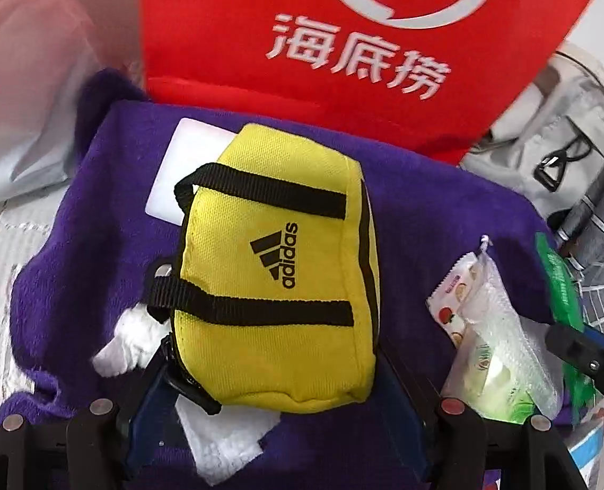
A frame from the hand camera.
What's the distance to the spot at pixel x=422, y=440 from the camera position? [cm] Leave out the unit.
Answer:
6.3
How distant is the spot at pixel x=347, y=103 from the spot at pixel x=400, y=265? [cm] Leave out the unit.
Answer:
10.4
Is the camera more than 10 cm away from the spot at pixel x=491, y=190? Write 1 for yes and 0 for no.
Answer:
1
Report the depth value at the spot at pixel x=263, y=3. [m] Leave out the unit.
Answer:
0.117
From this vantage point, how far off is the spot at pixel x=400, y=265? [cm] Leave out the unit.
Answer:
20.1
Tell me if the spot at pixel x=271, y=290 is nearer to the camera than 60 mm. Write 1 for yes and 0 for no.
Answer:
0
